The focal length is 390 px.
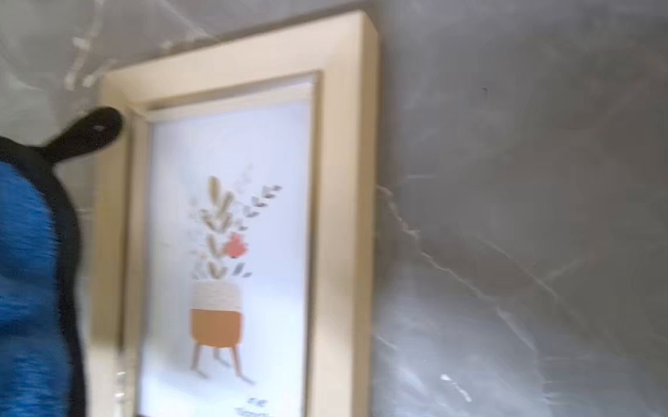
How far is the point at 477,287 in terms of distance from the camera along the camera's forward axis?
15.2cm

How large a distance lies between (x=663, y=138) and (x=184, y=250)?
194mm

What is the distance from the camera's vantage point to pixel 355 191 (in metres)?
0.153

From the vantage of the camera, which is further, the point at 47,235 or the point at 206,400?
the point at 206,400

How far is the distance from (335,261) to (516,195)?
0.226 ft

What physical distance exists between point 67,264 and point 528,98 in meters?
0.184

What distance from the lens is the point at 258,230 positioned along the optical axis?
0.182 m

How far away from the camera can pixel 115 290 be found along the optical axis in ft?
0.656

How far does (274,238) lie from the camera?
0.179 metres

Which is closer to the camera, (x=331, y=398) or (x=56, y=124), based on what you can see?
(x=331, y=398)

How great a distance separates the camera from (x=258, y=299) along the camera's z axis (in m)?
0.180

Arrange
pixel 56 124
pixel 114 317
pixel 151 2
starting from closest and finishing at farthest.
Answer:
1. pixel 114 317
2. pixel 151 2
3. pixel 56 124

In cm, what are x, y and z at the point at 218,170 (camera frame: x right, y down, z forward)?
(-5.8, -1.7, 19.1)

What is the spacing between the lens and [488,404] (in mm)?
147

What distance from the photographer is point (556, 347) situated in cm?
14.2

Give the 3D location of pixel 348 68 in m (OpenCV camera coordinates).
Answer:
(0.005, -0.050, 0.157)

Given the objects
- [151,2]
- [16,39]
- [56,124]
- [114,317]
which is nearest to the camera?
[114,317]

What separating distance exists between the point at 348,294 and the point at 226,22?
14.8 cm

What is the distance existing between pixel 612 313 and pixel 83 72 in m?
0.299

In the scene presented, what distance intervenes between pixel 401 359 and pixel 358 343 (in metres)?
0.020

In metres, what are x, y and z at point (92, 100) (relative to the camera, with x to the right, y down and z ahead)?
(-0.155, -0.064, 0.240)

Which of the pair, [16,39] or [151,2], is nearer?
[151,2]

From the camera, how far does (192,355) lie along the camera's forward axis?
19.0cm
